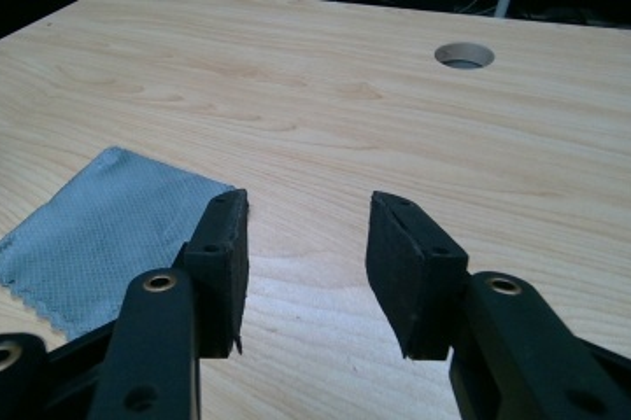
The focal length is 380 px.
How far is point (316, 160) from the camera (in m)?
0.268
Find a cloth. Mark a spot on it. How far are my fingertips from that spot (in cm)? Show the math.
Where the fingertips would meet: pixel (308, 232), depth ≈ 11.2 cm
Cloth: pixel (109, 231), depth ≈ 24.3 cm
Ahead = object depth - fingertip depth = 24.3 - 11.2 = 13.1 cm
Right of the fingertips ≈ -11.7 cm
Down from the fingertips ≈ 0.8 cm
Total distance = √(ahead² + right² + down²) = √(13.1² + (-11.7)² + 0.8²) = 17.6 cm
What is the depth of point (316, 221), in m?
0.231
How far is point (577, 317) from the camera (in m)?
0.175
